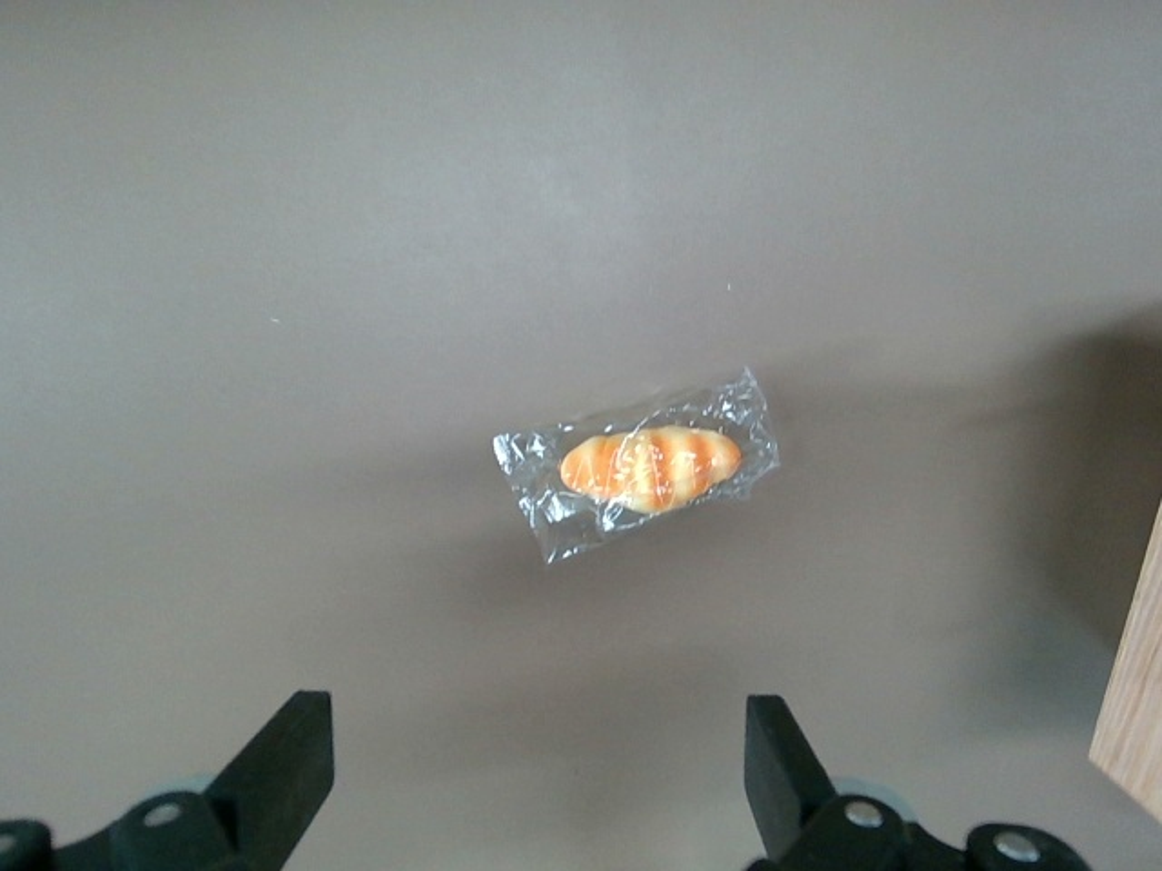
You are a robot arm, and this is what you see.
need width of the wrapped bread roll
That'd be about 7.0 centimeters.

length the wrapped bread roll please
close to 14.2 centimeters

